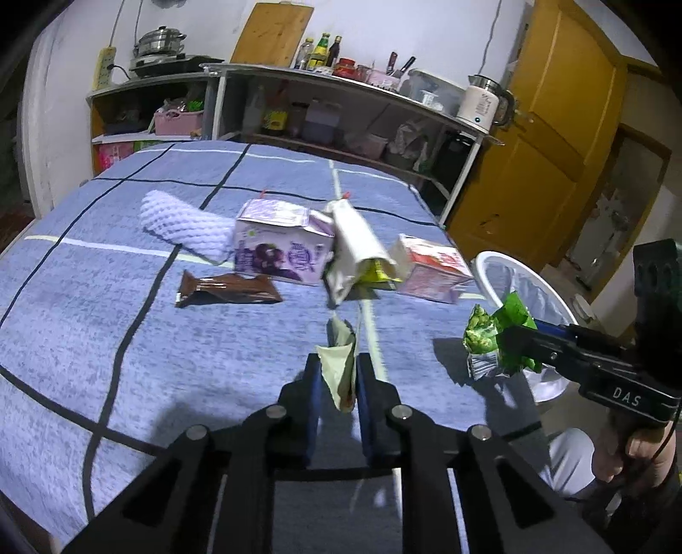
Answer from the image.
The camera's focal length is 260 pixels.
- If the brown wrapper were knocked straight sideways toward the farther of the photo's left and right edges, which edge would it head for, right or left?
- Right
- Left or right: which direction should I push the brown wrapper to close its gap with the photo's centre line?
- Right
